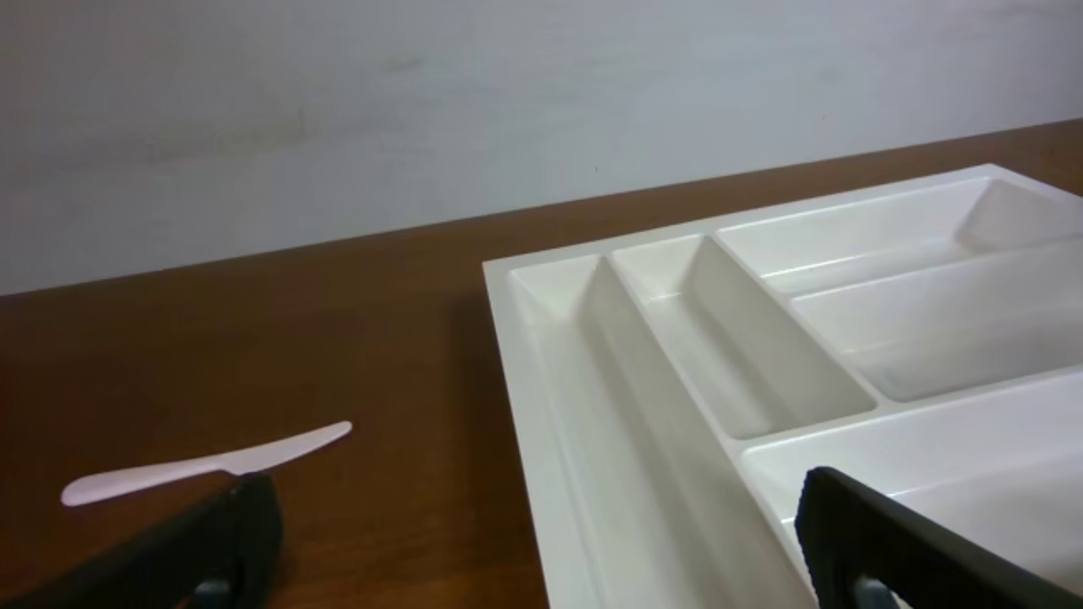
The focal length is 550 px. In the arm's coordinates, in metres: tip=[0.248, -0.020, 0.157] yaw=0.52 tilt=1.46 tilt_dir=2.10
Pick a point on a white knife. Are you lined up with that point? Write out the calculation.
White knife: pixel (95, 488)
Where the gripper would land if lowered straight down: below the image
Error right in the image ≈ -0.297 m
Error up in the image ≈ 0.161 m
Image right, in the arm's axes = (cos(yaw), sin(yaw)) = (cos(0.52), sin(0.52)) = (0.868, 0.497)
Image up, in the arm's axes = (-sin(yaw), cos(yaw)) = (-0.497, 0.868)
Move = error right · image right + error up · image up = -0.297 · (0.868, 0.497) + 0.161 · (-0.497, 0.868) = (-0.338, -0.008) m
Goal = tip + move = (0.248, -0.020) + (-0.338, -0.008) = (-0.090, -0.028) m
Distance to move = √((-0.338)² + (-0.008)²) = 0.338 m
Lined up (within 0.02 m)? 0.338 ≥ 0.02, so no
